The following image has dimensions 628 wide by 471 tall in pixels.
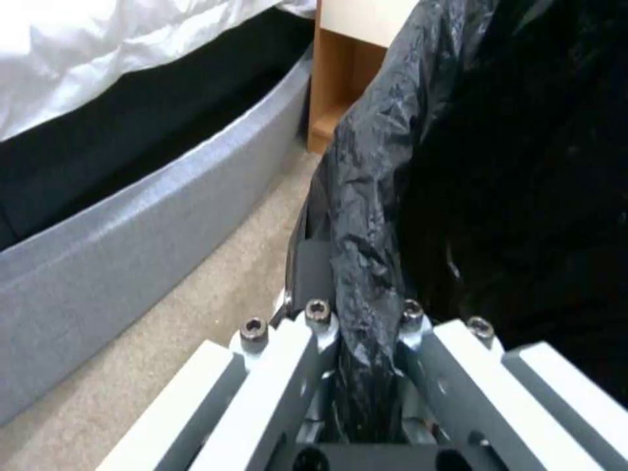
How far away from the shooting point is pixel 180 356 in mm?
546

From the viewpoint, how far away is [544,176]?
197 millimetres

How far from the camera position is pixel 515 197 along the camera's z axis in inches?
8.29

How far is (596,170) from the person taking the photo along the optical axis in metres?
0.18

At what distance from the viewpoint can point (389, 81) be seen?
134mm

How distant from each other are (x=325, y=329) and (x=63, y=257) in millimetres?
481

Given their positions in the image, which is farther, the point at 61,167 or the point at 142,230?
the point at 142,230

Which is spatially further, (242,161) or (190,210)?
(242,161)

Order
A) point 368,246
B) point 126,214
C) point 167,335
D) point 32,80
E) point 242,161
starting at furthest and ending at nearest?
point 242,161 > point 167,335 > point 126,214 > point 32,80 > point 368,246

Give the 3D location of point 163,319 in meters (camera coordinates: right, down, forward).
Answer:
(-0.278, 0.117, 0.586)

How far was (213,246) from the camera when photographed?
0.69 metres

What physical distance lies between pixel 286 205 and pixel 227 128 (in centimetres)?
22.8

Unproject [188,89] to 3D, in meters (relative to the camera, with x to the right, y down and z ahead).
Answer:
(-0.219, -0.190, 0.556)

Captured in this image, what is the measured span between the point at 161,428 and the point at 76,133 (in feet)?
1.57

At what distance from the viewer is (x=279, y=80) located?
2.635 ft

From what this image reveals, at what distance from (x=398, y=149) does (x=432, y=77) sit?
0.04 meters

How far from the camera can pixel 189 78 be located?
55.2 centimetres

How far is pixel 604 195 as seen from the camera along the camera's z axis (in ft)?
0.59

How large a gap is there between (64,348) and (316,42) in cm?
71.9

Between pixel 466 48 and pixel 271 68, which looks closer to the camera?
pixel 466 48

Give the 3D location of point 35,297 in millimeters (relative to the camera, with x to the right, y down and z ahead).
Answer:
(-371, 63, 420)

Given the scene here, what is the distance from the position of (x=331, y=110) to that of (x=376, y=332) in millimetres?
956

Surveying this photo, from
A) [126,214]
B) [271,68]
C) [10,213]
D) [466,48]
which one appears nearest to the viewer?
[466,48]
